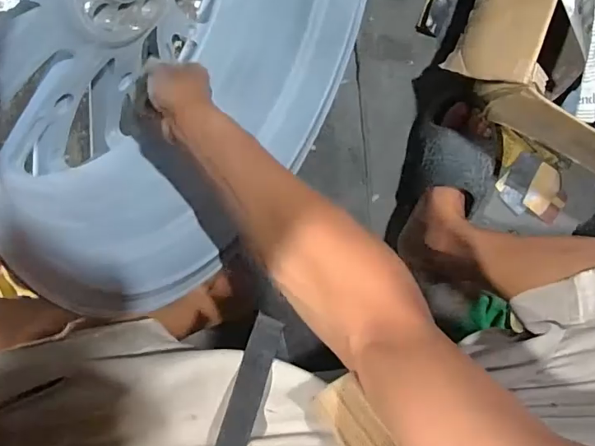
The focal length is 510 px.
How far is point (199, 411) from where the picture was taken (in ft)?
1.20

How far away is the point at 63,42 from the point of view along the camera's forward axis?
0.39 m

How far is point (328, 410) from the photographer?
1.117 ft

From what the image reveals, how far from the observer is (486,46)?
0.54 m

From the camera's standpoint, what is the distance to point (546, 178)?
68.6 cm

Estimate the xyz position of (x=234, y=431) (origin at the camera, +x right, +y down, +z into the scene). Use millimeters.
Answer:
(-43, 157, 353)

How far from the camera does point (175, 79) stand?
1.439 ft

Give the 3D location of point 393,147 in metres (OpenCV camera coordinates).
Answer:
(0.137, -0.105, 0.701)

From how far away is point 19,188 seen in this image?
41.9 centimetres

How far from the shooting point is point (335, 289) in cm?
36.8

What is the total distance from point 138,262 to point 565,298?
363 millimetres

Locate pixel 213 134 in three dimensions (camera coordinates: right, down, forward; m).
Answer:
(-0.070, -0.074, 0.415)

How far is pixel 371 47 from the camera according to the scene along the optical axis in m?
0.67
